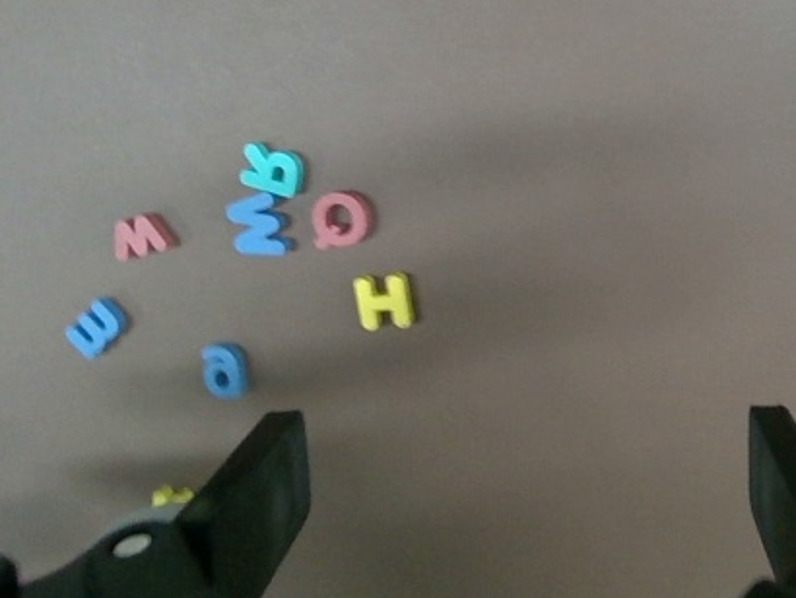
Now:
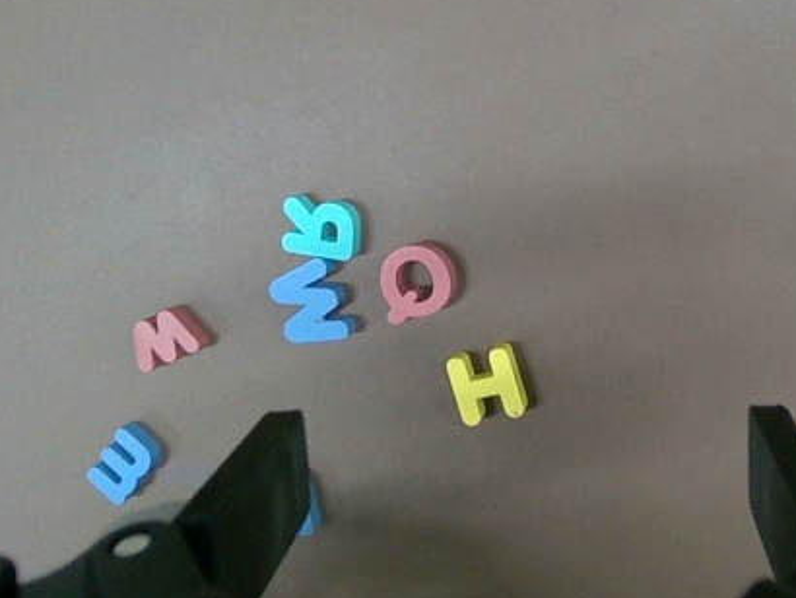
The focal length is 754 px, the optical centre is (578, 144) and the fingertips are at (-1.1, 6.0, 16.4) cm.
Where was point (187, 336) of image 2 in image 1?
[157, 237]
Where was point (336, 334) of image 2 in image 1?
[275, 251]
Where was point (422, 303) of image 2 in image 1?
[342, 236]
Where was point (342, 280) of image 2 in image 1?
[284, 211]
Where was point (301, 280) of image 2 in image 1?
[253, 207]
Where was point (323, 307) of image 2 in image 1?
[267, 229]
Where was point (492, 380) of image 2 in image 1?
[388, 298]
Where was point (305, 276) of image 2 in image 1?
[256, 204]
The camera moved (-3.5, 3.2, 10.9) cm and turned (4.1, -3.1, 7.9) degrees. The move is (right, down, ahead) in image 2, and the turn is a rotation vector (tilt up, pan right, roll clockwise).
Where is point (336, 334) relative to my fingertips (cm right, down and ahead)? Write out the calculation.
Match in image 1: (275, 251)
Lens distortion: small
Corrected for the turn = (275, 251) rotated by (-4.1, 3.1, -7.9) degrees = (338, 342)
Shift in y = 342 - 334 = 8 px, too small to triangulate
Depth by eye ≈ 33.8 cm
Right of the camera = (x - centre x) × depth / focal length = (336 - 578) × 33.8 / 754 = -10.8 cm
Down from the camera = (y - centre y) × depth / focal length = (334 - 144) × 33.8 / 754 = 8.5 cm
From the fingertips = (right, down, depth) - fingertips = (-10.8, 8.5, 33.8) - (-1.1, 6.0, 16.4) = (-9.7, 2.5, 17.4) cm
Between the fingers? no
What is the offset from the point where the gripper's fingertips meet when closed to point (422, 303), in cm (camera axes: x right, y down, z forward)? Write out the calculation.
Match in image 1: (342, 236)
Lens distortion: small, but the parallax is too slight for a reliable depth
Depth by eye ≈ 32.9 cm
Right of the camera = (x - centre x) × depth / focal length = (422 - 578) × 32.9 / 754 = -6.8 cm
Down from the camera = (y - centre y) × depth / focal length = (303 - 144) × 32.9 / 754 = 6.9 cm
From the fingertips = (right, down, depth) - fingertips = (-6.8, 6.9, 32.9) - (-1.1, 6.0, 16.4) = (-5.7, 0.9, 16.5) cm
Between the fingers? no
